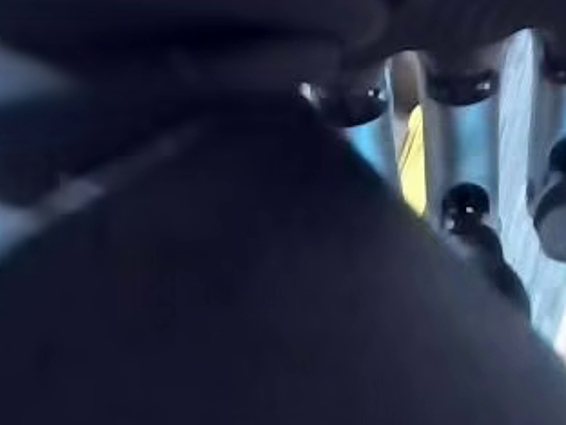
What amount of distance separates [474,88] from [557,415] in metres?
0.078

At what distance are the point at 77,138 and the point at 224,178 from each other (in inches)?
0.58

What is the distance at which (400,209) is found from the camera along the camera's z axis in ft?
0.236

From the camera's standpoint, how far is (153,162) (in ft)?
0.204

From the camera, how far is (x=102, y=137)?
2.30 inches

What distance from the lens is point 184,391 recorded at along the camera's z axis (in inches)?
1.99

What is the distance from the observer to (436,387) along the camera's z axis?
0.192 feet

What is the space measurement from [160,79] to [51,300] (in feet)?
0.076

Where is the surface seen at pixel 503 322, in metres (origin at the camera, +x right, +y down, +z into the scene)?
(0.027, 0.014, 0.068)

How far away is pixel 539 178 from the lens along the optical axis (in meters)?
0.131

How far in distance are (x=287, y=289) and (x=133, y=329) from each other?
1.6 cm

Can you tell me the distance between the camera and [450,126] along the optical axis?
0.431ft

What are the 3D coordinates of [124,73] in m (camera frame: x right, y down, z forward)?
(-0.015, -0.013, 0.057)

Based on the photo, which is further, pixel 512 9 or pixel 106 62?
pixel 512 9

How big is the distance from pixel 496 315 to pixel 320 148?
30 millimetres

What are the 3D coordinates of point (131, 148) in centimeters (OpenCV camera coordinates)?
(-1.5, -0.6, 6.1)

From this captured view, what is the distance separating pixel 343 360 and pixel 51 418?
0.088 ft

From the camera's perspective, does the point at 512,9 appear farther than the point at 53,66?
Yes

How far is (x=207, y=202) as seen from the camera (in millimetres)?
61

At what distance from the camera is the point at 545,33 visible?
104 millimetres
